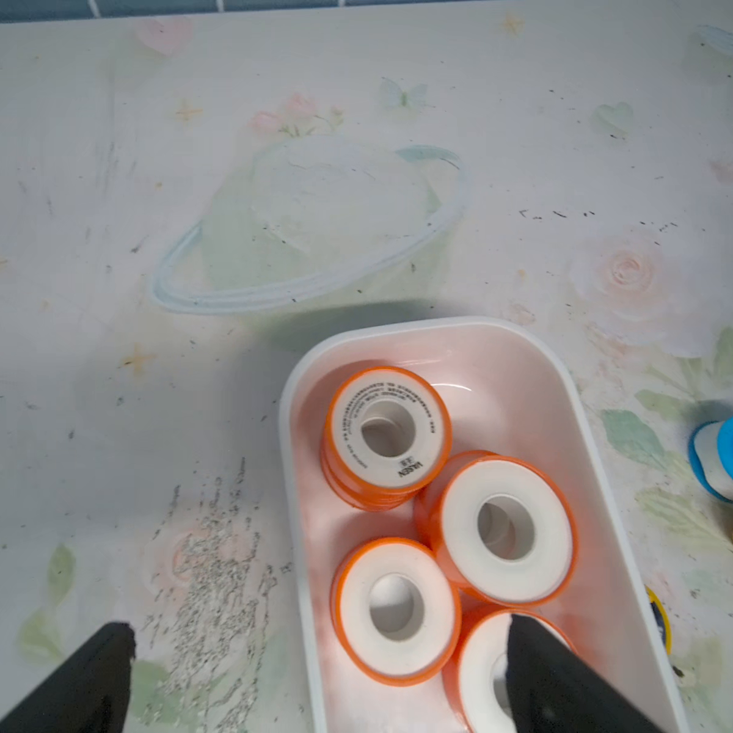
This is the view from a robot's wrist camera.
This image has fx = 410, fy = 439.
What's the spacing between the jaw tips and the labelled roll at 393,597, in cm? Round it.
18 cm
